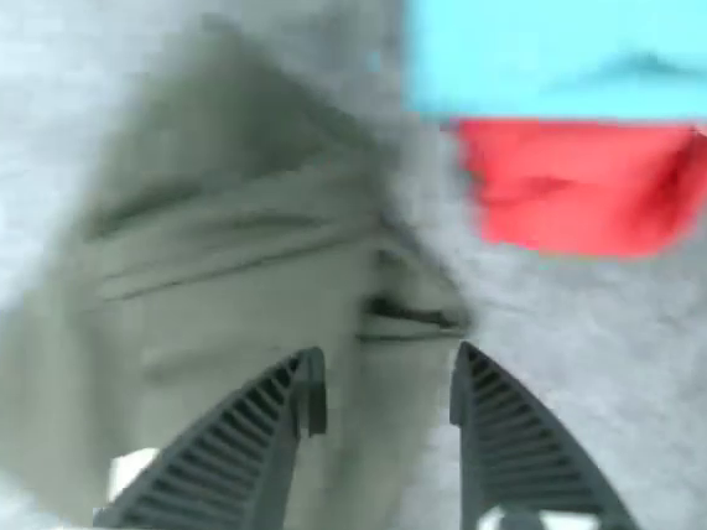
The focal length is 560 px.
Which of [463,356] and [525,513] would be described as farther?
[463,356]

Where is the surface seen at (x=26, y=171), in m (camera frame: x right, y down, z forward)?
(-0.119, -0.034, 0.206)

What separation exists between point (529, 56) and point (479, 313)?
9.4 cm

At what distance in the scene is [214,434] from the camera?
0.099 m

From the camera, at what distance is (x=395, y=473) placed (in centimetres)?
21.0

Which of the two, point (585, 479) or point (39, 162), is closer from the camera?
point (585, 479)

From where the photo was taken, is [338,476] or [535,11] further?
[338,476]

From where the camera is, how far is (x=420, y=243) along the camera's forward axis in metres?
0.200

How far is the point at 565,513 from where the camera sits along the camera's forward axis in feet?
0.258

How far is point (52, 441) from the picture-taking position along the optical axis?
21.8 cm

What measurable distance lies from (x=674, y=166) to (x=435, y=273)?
3.19 inches

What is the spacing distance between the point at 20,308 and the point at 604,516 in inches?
8.29

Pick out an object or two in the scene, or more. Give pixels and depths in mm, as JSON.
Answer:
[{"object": "olive shirt", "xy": [224, 296], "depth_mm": 207}, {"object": "teal shirt", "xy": [583, 41], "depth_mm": 131}, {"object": "red shirt", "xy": [571, 191], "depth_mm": 154}]

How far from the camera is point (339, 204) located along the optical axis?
20.0 centimetres

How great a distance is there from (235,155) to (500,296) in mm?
107

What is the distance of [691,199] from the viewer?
0.164 metres

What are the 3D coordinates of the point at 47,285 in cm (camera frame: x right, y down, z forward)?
(-11.4, 0.8, 21.1)

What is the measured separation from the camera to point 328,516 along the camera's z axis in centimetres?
21.3
